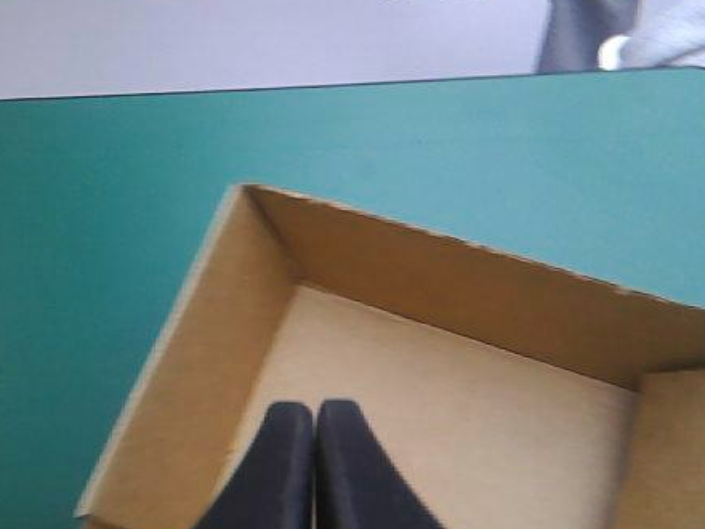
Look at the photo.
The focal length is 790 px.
In terms of distance to the camera, between pixel (305, 380) and pixel (462, 250) the larger belongs to pixel (305, 380).
The estimated depth of pixel (169, 422) from the camera is 14.6in.
Relative to the camera, pixel (183, 180) sits at a depth of 21.1in.
